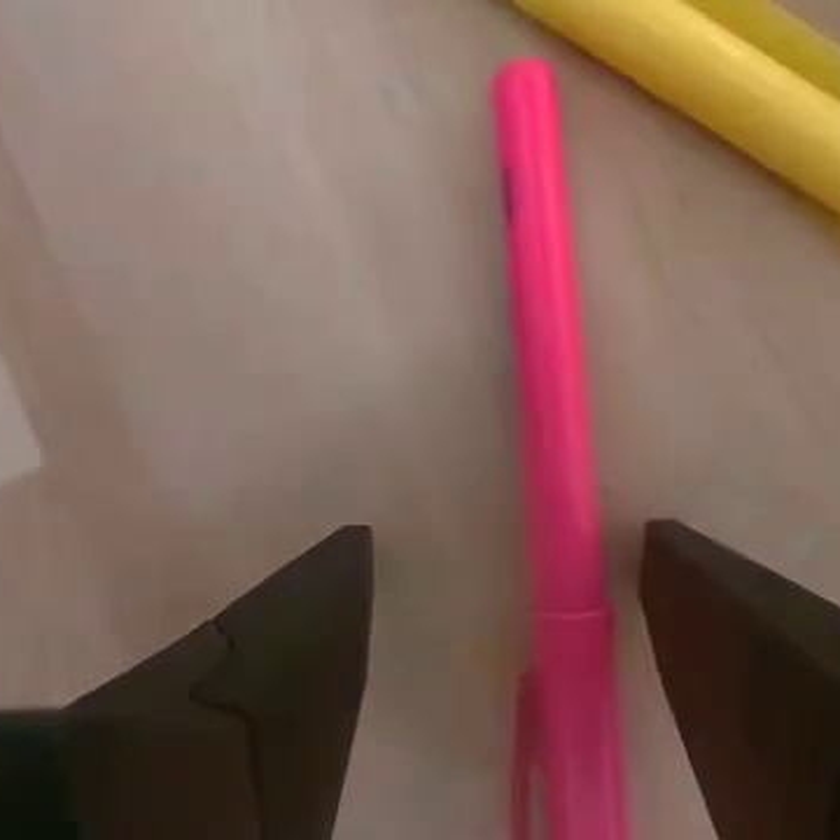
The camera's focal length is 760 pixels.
How much approach distance remains between the fingertips and the yellow marker at column 722, row 57 in cm? -> 1.3cm
What's the depth of the pink marker at column 568, row 738 in this frame in cm? -> 9.9cm
Find the gripper displacement, left-right and up-down in the camera view, that aligns it with the pink marker at column 568, row 738. I need it in cm. -> right by 0.6cm and down by 1.8cm
Work out how much the end effector should move sideways and vertically to point at the yellow marker at column 722, row 57. I need it in cm. -> right by 2.6cm and up by 6.6cm
